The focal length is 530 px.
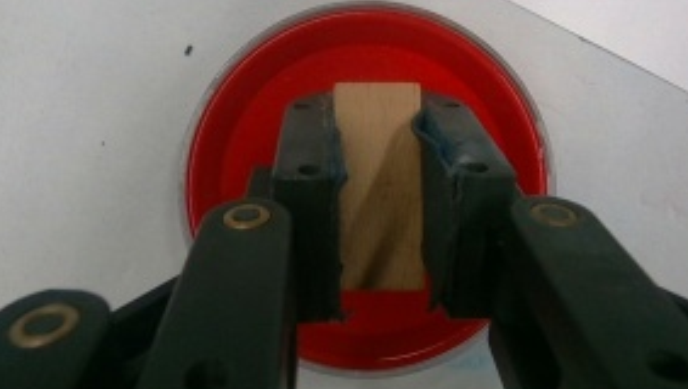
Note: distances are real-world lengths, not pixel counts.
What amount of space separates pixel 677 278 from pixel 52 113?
15.3 cm

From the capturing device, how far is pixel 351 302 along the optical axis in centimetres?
10.8

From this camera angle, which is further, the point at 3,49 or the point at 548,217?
the point at 3,49

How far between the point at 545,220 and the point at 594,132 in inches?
2.15

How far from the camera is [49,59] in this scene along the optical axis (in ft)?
0.421

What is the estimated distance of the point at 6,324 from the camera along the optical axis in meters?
0.061

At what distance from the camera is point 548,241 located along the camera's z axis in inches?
2.87

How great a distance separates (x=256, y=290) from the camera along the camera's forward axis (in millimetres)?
64

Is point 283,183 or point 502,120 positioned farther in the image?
point 502,120

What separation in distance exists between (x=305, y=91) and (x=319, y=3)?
2.6 centimetres

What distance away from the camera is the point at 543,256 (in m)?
0.070

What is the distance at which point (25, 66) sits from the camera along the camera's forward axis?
0.129 m

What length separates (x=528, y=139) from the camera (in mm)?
107

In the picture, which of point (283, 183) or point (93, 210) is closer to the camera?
point (283, 183)

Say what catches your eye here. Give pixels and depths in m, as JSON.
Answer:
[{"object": "small wooden block", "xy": [378, 185], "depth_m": 0.100}, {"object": "round red dish", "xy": [232, 142], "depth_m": 0.112}]

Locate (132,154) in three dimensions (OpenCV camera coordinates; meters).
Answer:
(-0.051, -0.010, 0.127)

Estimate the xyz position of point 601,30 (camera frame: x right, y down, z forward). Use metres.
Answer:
(0.060, -0.038, 0.120)
